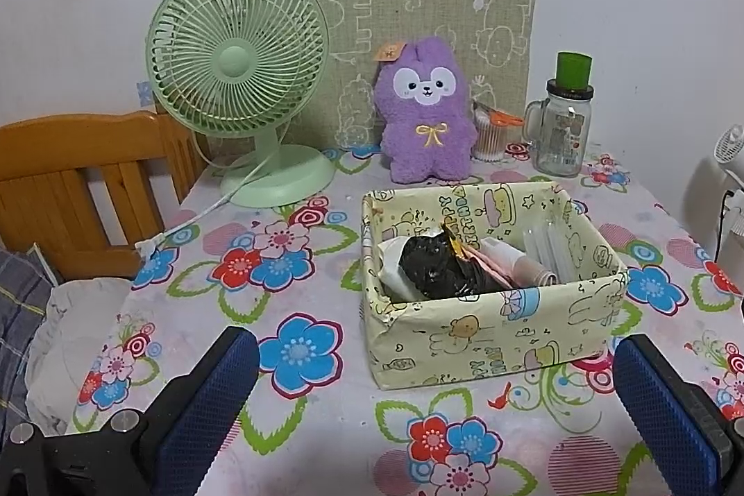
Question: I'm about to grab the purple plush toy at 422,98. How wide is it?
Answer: 12.8 cm

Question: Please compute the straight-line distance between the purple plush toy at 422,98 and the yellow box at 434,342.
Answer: 39.1 cm

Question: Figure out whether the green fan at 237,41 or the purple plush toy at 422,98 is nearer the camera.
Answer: The green fan

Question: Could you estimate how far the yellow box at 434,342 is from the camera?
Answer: 28.6 cm

